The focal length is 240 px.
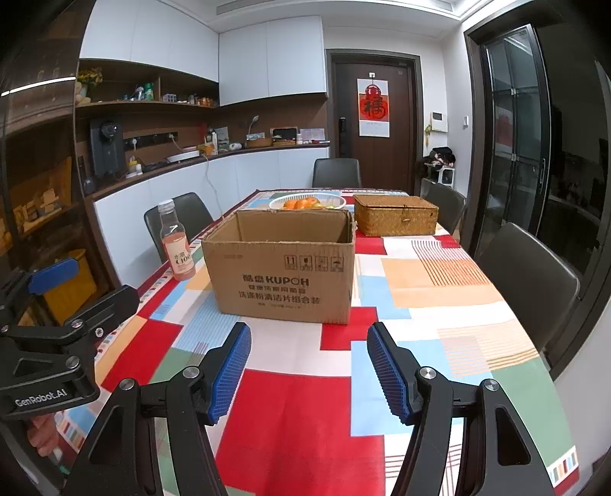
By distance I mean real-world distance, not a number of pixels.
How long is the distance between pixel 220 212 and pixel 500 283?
6.303ft

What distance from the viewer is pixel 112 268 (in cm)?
83.2

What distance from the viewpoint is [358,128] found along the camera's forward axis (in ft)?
7.153

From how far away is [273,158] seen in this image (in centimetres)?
200.2

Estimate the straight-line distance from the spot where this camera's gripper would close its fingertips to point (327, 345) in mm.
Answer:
233

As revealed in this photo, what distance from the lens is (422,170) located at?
213.0cm

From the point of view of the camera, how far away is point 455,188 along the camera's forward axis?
6.188ft

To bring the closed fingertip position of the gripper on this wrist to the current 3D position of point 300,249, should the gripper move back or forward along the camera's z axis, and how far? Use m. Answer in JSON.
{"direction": "forward", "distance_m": 0.184}

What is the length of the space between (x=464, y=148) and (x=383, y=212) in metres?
1.732

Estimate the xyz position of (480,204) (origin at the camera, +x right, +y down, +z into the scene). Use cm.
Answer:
(147.4, -50.5, 158.5)

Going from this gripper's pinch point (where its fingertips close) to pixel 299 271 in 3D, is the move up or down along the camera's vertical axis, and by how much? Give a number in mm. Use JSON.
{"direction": "up", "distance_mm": 24}

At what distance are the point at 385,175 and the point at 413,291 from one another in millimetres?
2309

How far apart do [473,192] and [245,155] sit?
2.086m

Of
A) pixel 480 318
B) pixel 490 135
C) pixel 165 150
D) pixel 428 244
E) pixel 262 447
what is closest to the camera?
pixel 262 447

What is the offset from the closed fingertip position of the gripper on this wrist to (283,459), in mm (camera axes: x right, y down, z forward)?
(-29, 180, 61)

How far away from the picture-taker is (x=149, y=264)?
1.068m

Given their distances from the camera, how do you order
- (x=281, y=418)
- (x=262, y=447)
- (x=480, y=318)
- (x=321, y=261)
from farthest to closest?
1. (x=480, y=318)
2. (x=321, y=261)
3. (x=281, y=418)
4. (x=262, y=447)

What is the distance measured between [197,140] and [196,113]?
0.304 m

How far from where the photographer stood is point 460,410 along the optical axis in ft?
0.202

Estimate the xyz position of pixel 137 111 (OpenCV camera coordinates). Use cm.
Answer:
(-122.5, -108.2, 107.7)

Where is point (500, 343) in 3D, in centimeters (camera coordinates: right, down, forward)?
(33.1, 14.0, 29.0)

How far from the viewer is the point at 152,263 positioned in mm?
1091

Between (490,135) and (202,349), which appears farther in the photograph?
(490,135)

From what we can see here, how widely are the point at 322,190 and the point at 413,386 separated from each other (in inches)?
49.65

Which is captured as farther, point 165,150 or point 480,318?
point 165,150

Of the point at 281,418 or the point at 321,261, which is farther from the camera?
the point at 321,261

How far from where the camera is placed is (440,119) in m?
1.807
